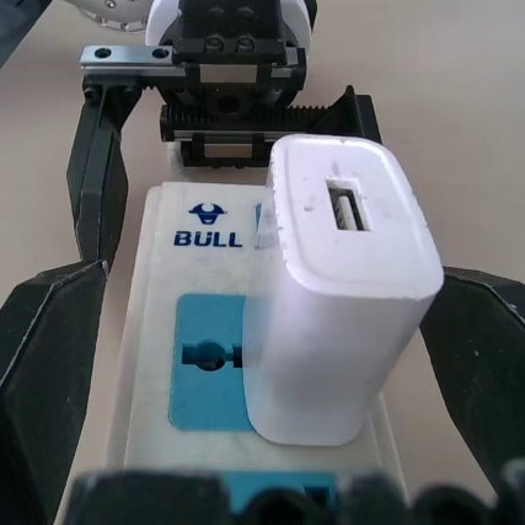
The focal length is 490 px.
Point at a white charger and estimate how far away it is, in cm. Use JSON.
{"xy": [348, 278], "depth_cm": 7.0}
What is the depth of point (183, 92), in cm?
17.6
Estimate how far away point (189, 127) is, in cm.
18.3
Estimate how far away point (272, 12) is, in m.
0.17
